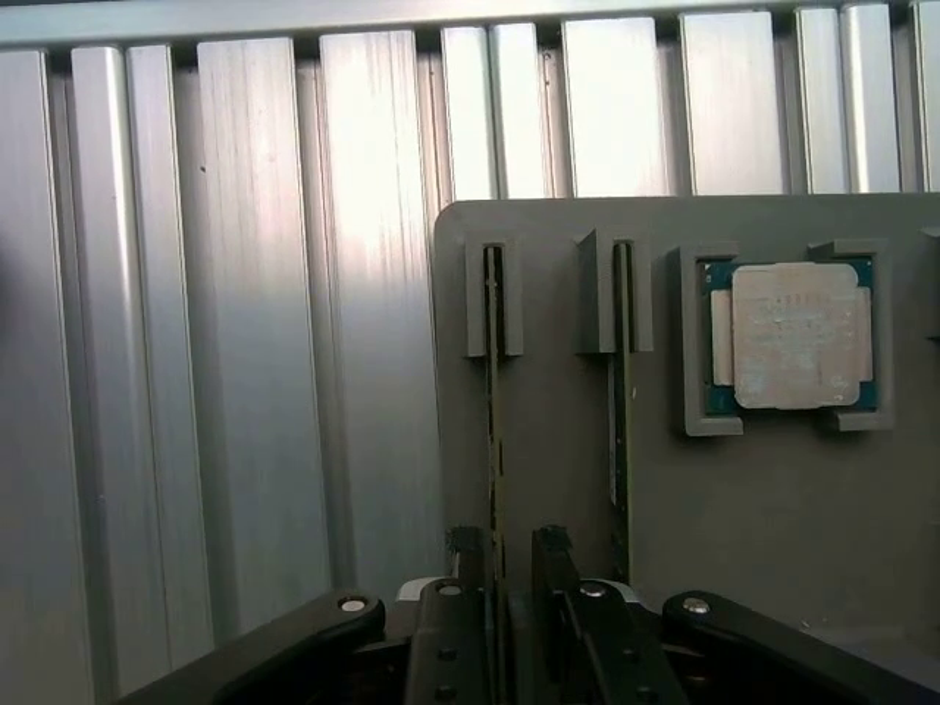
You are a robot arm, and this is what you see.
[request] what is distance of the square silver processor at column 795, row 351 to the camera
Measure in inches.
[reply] 7 in
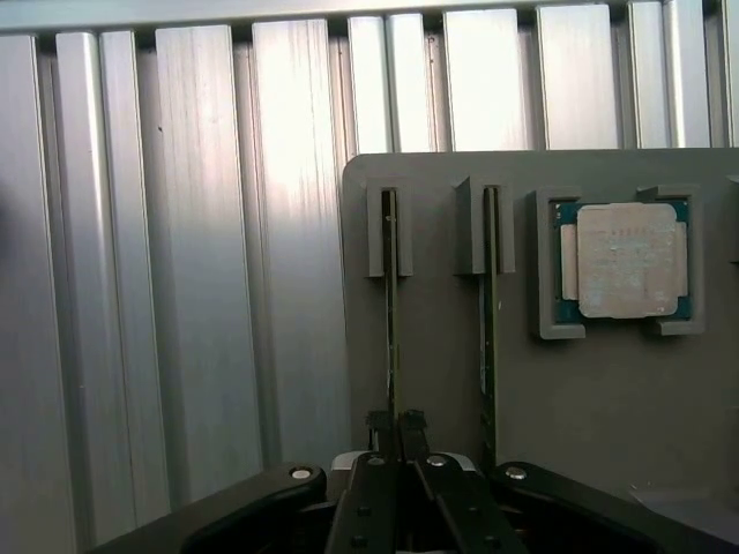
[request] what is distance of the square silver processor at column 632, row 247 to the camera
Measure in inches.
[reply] 7 in
